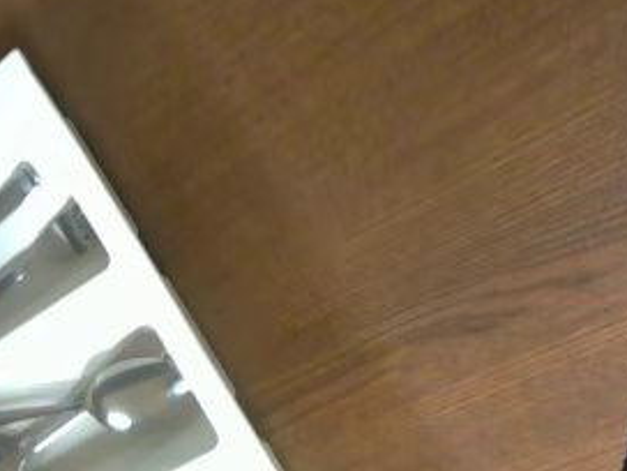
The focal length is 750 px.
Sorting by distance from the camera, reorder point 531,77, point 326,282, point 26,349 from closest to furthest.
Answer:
point 531,77 < point 326,282 < point 26,349

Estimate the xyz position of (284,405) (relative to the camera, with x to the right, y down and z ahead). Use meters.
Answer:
(-0.016, 0.090, 0.410)

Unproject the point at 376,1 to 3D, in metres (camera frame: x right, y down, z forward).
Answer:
(0.030, -0.110, 0.346)

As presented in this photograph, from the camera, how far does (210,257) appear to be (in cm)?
40.3

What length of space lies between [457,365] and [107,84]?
234 mm

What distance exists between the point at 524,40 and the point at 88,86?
228 millimetres

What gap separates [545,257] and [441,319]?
58 millimetres

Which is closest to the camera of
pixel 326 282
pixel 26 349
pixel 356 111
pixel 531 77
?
pixel 531 77

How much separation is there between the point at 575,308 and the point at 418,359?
3.08 inches

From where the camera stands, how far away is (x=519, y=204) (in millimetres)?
349

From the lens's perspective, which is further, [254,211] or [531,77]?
[254,211]

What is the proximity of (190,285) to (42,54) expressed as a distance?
0.15m

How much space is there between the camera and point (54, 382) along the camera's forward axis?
1.449 ft

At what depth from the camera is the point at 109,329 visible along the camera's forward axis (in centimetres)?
42.3

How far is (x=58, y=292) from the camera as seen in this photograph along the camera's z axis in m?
0.40

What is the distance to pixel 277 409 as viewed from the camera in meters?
0.41

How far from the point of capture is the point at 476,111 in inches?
13.59

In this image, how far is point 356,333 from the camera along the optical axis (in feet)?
1.27

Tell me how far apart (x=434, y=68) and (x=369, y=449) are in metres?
0.20

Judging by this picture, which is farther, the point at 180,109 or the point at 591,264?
the point at 180,109

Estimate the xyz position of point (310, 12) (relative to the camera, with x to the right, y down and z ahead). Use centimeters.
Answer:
(-0.2, -10.8, 35.6)

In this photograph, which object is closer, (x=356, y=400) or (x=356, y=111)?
(x=356, y=111)

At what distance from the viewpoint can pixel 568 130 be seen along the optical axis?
0.34 metres
